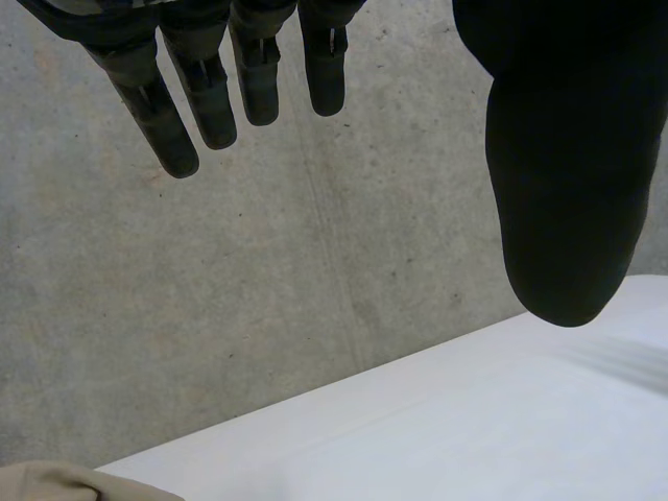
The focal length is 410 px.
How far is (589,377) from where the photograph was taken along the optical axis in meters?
0.52

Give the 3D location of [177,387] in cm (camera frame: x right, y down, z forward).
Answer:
(-24.7, 21.1, 64.1)

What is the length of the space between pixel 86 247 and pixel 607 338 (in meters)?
0.79

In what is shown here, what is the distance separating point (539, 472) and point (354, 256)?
0.42 metres

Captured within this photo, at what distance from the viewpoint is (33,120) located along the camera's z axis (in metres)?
0.57

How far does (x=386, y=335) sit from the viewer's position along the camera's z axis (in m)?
0.74

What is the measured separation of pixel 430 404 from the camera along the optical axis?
548 mm

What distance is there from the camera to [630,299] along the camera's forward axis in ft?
2.45

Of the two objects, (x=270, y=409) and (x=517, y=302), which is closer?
(x=270, y=409)

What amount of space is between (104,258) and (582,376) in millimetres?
683

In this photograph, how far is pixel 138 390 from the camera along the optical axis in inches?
24.61

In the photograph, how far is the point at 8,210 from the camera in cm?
57.1

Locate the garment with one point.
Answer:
[63,483]

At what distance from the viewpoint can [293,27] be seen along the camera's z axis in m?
0.67

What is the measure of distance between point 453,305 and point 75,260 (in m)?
0.64

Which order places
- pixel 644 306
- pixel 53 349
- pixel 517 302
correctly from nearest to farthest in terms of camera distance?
pixel 53 349
pixel 644 306
pixel 517 302

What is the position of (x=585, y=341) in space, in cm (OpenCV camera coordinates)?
(38.0, 13.4, 61.8)

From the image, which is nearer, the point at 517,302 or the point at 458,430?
the point at 458,430
